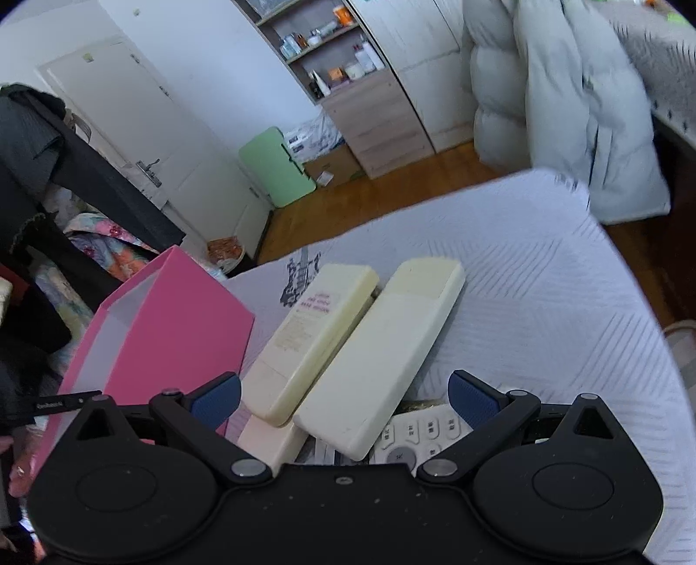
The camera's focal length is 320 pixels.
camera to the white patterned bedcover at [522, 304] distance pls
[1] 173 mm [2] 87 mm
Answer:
1
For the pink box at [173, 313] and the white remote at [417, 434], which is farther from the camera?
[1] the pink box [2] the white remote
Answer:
1
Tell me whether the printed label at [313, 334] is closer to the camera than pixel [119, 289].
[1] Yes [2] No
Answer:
1
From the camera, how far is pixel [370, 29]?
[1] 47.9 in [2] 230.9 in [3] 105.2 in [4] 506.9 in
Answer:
1
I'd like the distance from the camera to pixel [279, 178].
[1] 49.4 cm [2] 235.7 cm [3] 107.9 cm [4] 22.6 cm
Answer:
2
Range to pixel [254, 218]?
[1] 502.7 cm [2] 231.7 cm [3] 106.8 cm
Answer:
2
